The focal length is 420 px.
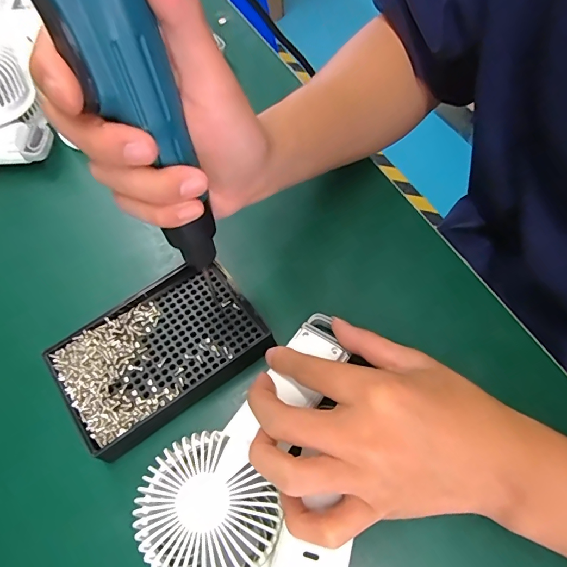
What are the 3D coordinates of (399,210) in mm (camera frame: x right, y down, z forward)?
(102, -62, 372)

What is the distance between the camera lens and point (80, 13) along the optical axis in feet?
0.536

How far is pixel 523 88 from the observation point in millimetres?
278

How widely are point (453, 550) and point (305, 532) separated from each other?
9.7 centimetres

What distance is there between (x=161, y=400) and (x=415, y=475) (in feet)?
0.546

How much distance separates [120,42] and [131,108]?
0.98 inches

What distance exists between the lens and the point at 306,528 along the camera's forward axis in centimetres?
20.0

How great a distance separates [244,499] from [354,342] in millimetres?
116

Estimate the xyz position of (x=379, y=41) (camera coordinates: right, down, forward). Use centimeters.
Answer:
(7.5, -18.6, 34.6)

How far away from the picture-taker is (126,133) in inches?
7.53

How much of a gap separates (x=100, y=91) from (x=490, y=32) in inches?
9.22

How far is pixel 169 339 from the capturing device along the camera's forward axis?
300 millimetres

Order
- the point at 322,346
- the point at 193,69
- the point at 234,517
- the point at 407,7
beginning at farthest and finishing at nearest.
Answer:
the point at 407,7 → the point at 322,346 → the point at 234,517 → the point at 193,69

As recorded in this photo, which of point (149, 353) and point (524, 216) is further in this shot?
point (524, 216)

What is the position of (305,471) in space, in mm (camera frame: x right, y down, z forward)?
(11, 92, 196)

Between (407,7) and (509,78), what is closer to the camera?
(509,78)

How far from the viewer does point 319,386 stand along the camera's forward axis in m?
0.223

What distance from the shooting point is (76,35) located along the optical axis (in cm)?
16.8

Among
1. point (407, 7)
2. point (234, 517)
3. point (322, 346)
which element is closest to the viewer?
point (234, 517)

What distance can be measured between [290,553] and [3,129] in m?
0.426

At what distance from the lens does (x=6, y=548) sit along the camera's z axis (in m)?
0.253

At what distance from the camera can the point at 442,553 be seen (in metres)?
0.228
